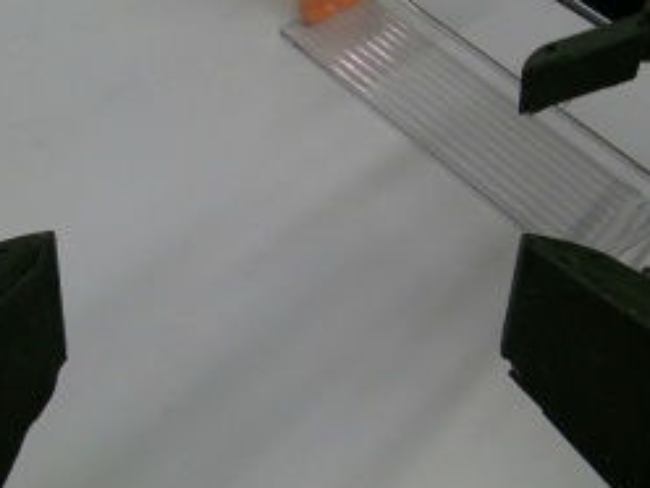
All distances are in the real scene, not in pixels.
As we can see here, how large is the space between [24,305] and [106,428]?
165 millimetres

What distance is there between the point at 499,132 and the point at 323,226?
0.505 ft

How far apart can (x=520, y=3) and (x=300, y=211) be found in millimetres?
309

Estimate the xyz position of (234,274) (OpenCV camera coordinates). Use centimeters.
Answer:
(-4.6, 1.5, 28.0)

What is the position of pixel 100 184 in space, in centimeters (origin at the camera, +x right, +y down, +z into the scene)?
(-11.7, -3.1, 28.6)

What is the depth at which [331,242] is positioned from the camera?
0.308 metres

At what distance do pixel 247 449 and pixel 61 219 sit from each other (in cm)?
14.4

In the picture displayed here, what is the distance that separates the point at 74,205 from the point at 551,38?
15.52 inches

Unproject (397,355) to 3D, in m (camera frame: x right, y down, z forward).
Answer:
(0.034, 0.054, 0.282)

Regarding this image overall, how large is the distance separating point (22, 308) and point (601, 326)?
3.18 inches

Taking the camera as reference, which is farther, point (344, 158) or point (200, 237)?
point (344, 158)

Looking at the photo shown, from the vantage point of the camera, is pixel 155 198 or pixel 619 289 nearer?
pixel 619 289

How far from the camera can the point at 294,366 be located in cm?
26.3

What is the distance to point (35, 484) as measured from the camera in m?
0.203

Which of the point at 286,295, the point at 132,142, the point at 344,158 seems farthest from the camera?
the point at 344,158

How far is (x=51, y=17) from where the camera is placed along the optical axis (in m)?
0.342

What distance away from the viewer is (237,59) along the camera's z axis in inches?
14.46

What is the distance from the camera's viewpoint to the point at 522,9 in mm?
494

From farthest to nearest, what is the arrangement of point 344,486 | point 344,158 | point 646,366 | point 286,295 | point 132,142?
1. point 344,158
2. point 132,142
3. point 286,295
4. point 344,486
5. point 646,366

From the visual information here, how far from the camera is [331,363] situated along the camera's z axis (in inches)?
10.60

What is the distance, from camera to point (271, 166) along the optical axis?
0.325 m

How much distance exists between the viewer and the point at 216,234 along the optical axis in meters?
0.290

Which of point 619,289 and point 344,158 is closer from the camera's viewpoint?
point 619,289
